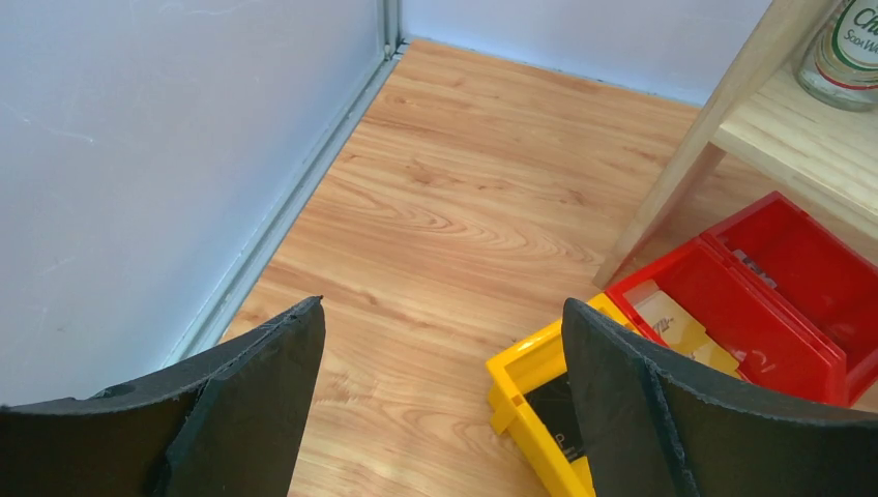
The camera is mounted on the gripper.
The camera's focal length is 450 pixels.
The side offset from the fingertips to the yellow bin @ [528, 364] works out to 6.6 cm to the right.
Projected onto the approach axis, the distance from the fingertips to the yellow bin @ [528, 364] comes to 7.5 cm.
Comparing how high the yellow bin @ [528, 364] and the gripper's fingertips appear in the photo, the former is lower.
